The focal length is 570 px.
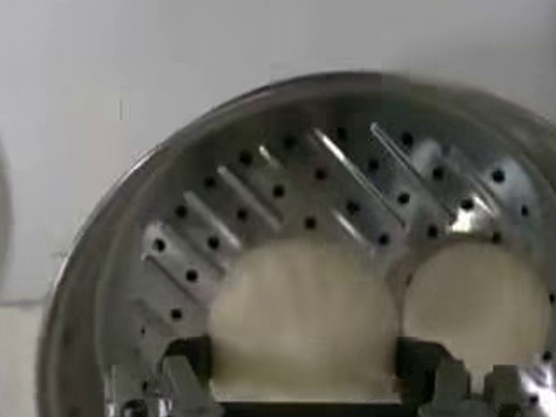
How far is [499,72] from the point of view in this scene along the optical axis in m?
0.440

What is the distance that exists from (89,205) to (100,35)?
13.3 centimetres

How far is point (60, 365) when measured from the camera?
26.8 centimetres

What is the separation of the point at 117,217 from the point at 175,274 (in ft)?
0.192

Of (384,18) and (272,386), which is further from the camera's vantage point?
(384,18)

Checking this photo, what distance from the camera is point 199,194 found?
0.313 m

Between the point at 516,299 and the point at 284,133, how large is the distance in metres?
0.144

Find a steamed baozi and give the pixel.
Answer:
[302,314]

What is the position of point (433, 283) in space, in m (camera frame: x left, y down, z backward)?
(-0.080, 0.039, -0.296)

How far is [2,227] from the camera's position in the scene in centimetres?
46.8

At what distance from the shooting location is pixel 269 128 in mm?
300

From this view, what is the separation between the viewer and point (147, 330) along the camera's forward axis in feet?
1.092

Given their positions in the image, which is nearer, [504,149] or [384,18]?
[504,149]

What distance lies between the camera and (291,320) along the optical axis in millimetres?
229

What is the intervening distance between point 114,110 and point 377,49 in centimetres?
20.9

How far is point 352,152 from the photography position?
0.307 m

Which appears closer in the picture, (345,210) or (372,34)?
(345,210)

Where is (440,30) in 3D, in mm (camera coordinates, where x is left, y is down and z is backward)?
(-123, -134, -433)
